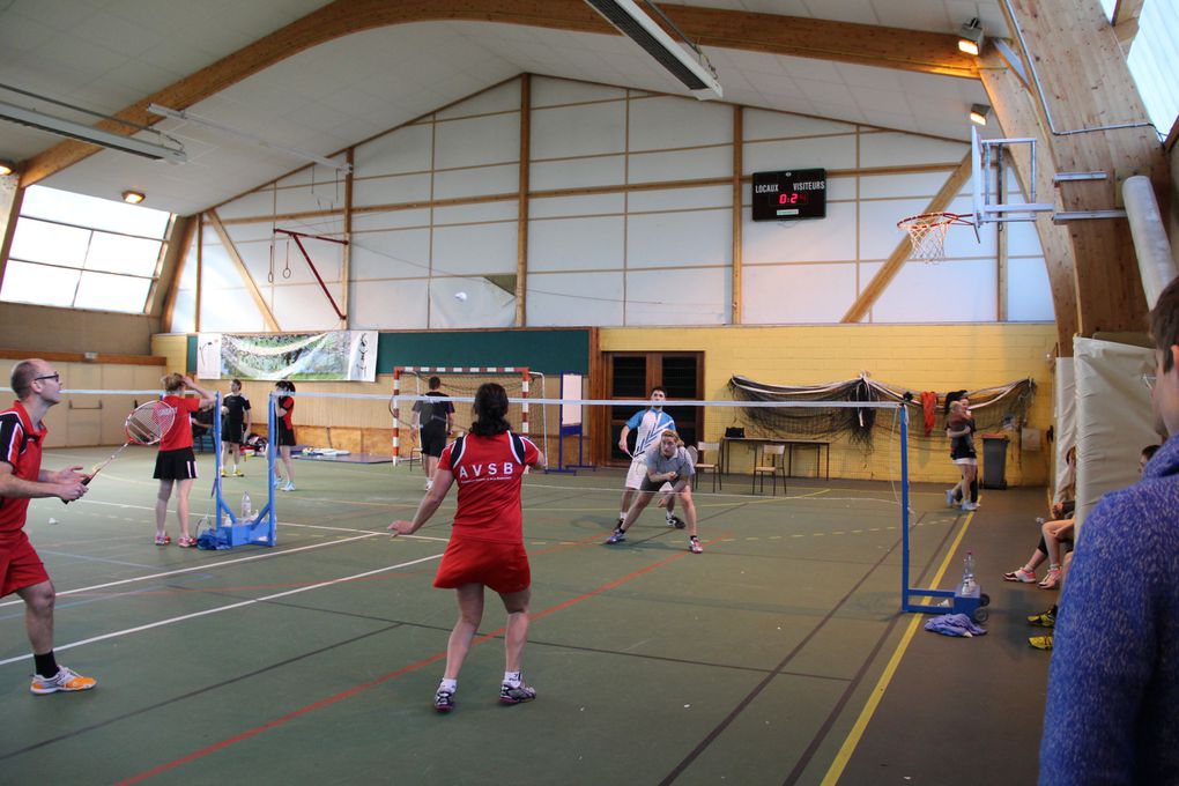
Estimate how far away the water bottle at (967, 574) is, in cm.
698.4
